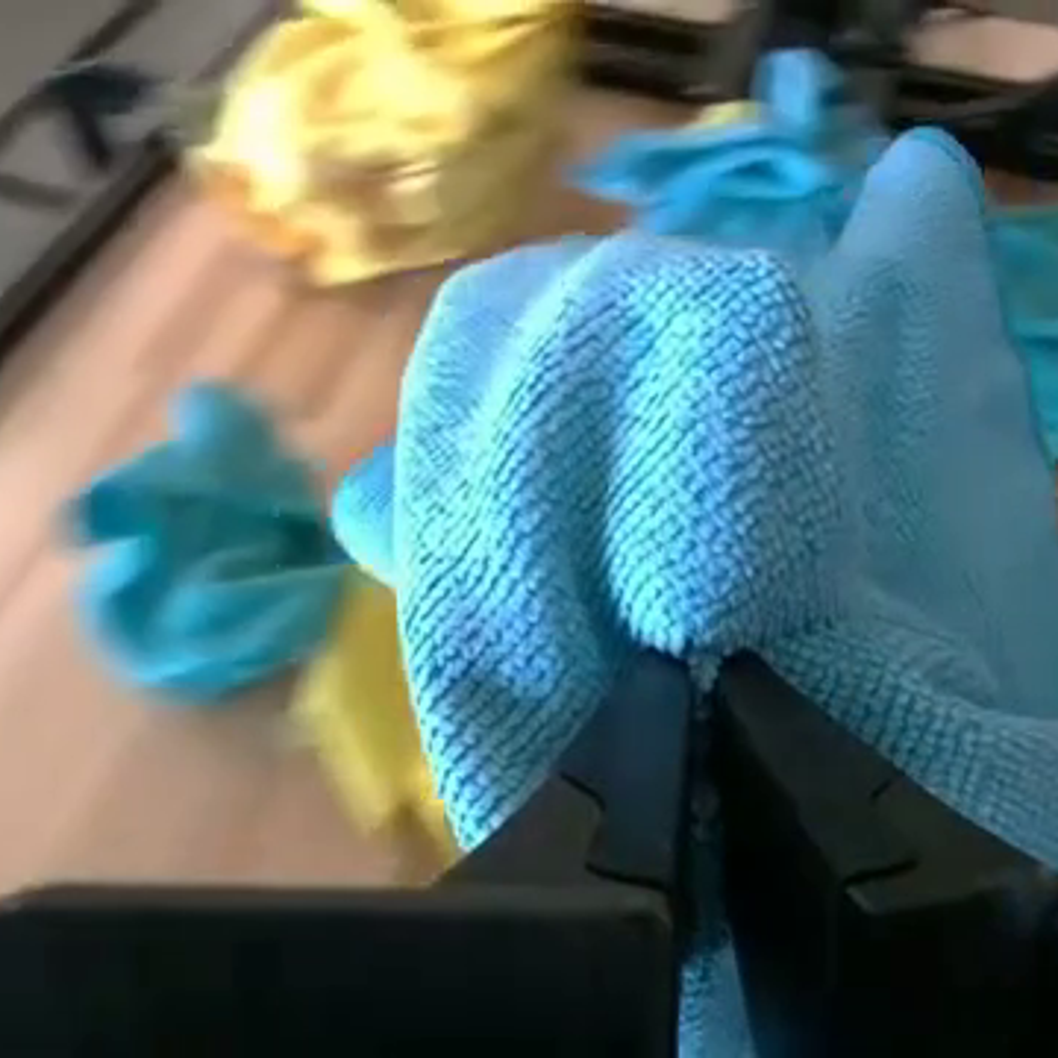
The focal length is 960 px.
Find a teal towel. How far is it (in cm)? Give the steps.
Position in the image: (218, 562)
Edge pixels: (80, 606), (309, 491)
Span in pixels = sqrt((309 - 80)^2 + (606 - 491)^2) = 256 px
True span ≈ 10.1 cm
Depth = focal length * true span / span in pixels = 960 * 10.1 / 256 = 37.9 cm
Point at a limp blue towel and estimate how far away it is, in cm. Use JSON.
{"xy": [715, 465], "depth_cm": 10.1}
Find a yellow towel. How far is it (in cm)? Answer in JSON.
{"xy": [383, 136], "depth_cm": 48.4}
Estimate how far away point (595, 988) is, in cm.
3.5
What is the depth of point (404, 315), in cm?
55.0
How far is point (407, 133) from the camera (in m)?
0.487
